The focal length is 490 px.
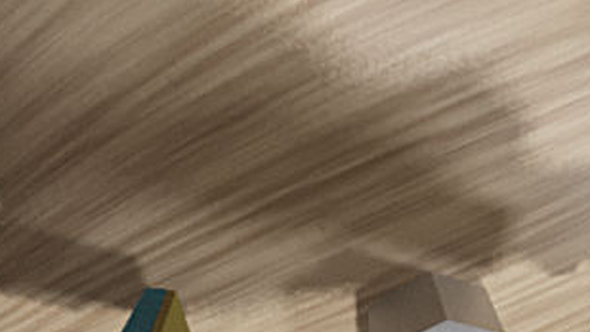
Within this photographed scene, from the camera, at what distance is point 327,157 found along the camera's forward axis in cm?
9.9

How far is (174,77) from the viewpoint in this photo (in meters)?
0.090

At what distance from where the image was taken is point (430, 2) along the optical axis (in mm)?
83

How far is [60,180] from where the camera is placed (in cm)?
10.0

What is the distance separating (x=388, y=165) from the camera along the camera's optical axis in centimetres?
10.0

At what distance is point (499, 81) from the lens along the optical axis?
0.296 feet

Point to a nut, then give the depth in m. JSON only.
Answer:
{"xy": [428, 323], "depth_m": 0.103}

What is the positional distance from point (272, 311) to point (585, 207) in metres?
0.085

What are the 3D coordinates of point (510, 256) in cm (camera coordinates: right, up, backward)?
(5.5, -2.2, -11.3)

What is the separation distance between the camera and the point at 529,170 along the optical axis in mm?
101

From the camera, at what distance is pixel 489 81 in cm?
9.0

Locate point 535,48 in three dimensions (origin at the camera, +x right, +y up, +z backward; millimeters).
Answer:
(47, 24, -86)
